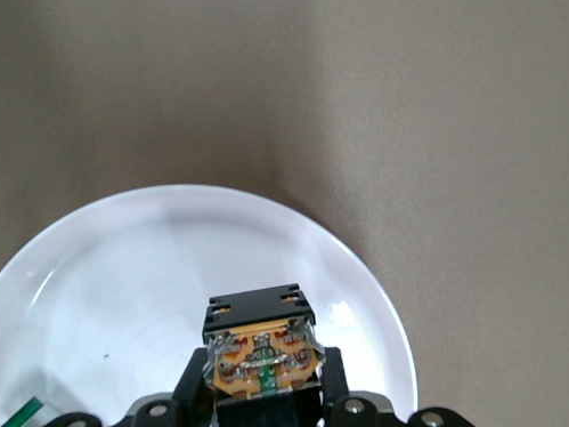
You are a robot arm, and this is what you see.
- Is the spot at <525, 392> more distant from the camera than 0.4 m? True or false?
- False.
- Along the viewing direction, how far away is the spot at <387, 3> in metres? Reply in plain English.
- It's about 0.181 m away.
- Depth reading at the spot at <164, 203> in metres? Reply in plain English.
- Depth: 0.178 m.
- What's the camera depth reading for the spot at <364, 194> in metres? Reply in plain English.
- About 0.190 m.
